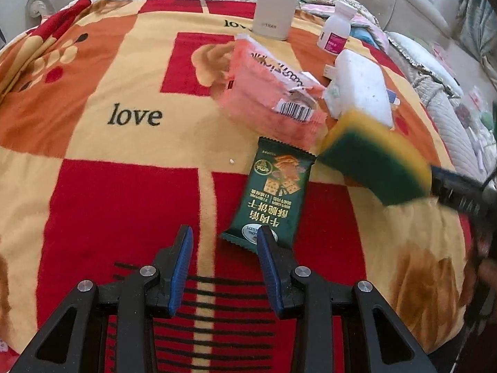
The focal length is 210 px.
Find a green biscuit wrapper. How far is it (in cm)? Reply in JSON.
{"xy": [273, 193], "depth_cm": 15.0}
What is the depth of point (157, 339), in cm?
10.5
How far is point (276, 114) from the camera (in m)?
0.16
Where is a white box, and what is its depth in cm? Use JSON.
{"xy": [362, 86], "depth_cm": 16.6}
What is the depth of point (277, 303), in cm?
6.8
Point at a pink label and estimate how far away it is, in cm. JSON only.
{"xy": [335, 43], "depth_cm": 27.9}
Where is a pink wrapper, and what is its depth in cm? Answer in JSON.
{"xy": [269, 89], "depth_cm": 15.2}
